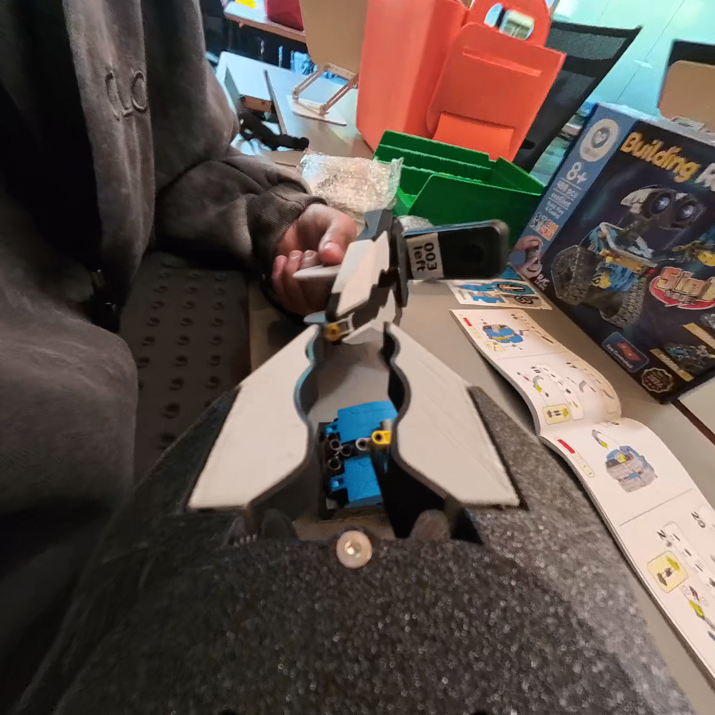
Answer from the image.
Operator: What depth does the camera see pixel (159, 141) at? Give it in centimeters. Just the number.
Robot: 25.6
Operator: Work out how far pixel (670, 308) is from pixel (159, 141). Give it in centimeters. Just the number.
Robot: 55.2
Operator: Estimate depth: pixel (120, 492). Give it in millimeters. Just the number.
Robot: 147
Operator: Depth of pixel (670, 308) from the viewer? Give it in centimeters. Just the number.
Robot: 34.6
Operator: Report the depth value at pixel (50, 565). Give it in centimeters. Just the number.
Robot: 13.1
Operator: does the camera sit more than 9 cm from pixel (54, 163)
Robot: yes
